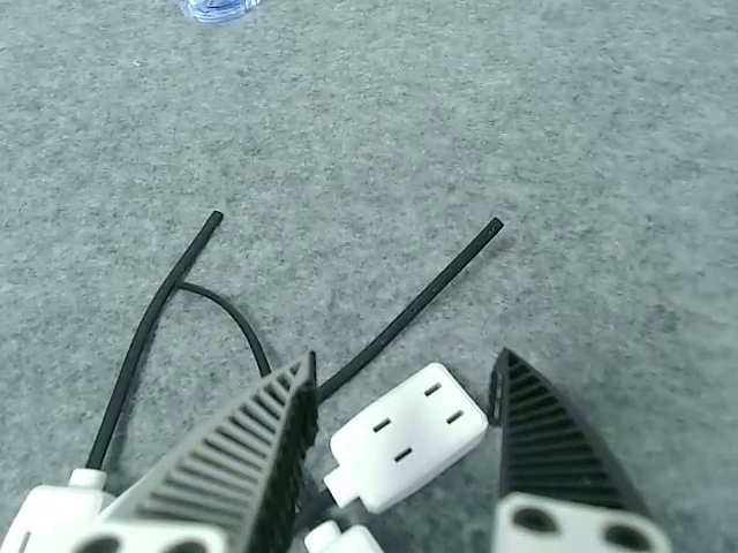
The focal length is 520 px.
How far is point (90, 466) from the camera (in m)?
0.189
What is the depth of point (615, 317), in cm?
21.4
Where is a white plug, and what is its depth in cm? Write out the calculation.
Position in the image: (423, 425)
Opposite edges: (331, 492), (466, 394)
Size in the image = √((466 − 331)² + (492 − 394)²) = 167 px
True size ≈ 5.7 cm
Distance = focal length × true size / size in the image = 520 × 5.7 / 167 = 17.7 cm
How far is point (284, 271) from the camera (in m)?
0.239
